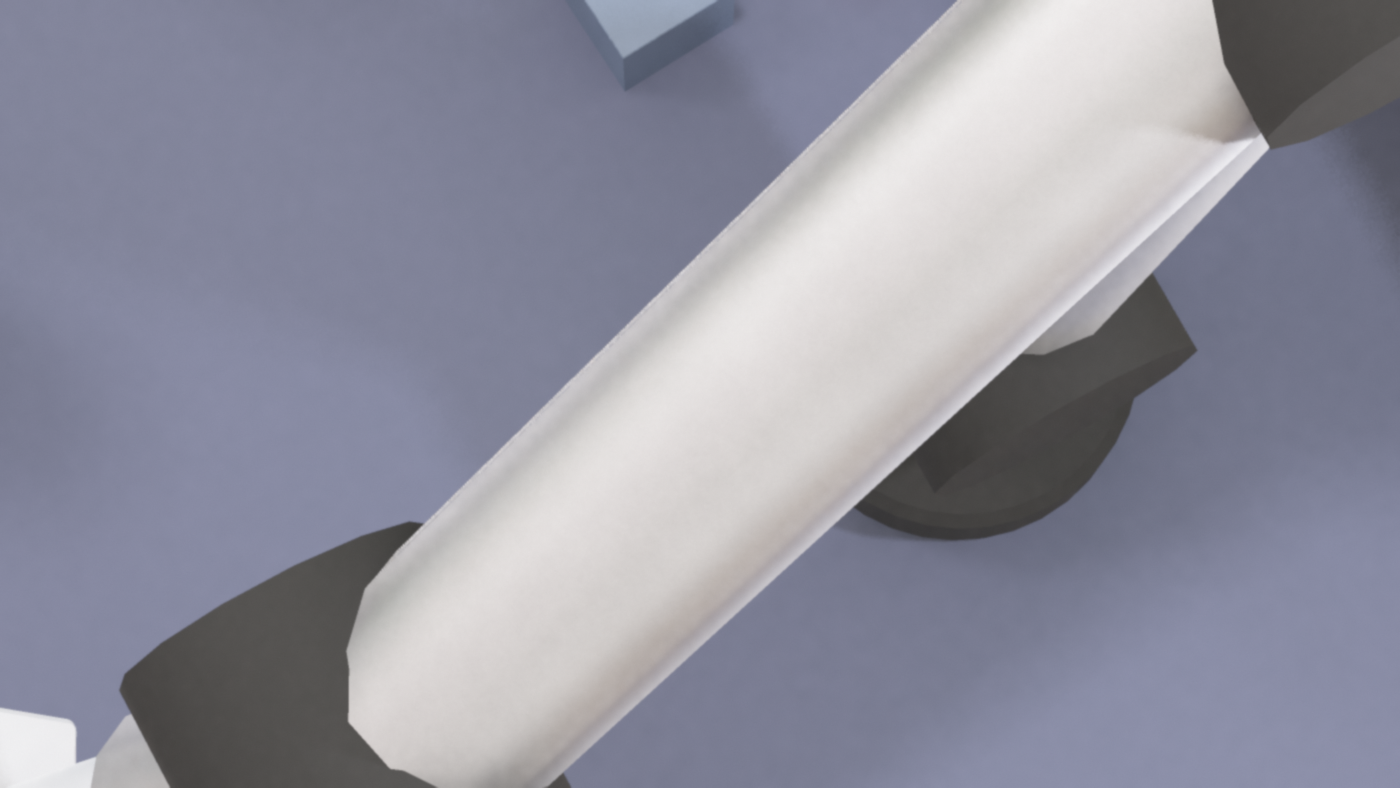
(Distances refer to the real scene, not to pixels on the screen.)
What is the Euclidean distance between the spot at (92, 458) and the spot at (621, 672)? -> approx 40 cm
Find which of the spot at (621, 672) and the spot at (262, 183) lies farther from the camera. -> The spot at (262, 183) is the more distant one.
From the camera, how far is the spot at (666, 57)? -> The depth is 129 cm.
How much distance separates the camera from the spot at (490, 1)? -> That's 130 cm.
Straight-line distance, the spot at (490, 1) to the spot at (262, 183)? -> That's roughly 10 cm.
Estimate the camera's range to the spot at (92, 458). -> About 127 cm from the camera.
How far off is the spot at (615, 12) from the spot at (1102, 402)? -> Somewhere around 22 cm.
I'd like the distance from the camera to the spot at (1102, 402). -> It's roughly 114 cm from the lens.
